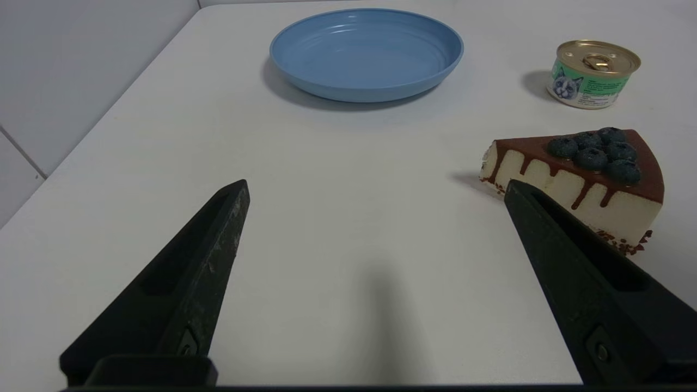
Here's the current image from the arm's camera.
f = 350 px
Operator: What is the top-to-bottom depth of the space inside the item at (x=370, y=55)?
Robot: 2.2 cm
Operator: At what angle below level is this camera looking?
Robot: 45°
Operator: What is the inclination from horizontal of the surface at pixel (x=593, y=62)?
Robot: 2°
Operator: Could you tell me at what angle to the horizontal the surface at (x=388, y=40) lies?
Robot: 7°
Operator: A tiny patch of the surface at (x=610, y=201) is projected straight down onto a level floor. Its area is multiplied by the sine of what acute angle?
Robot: 4°
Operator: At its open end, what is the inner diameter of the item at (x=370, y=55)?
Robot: 18.5 cm
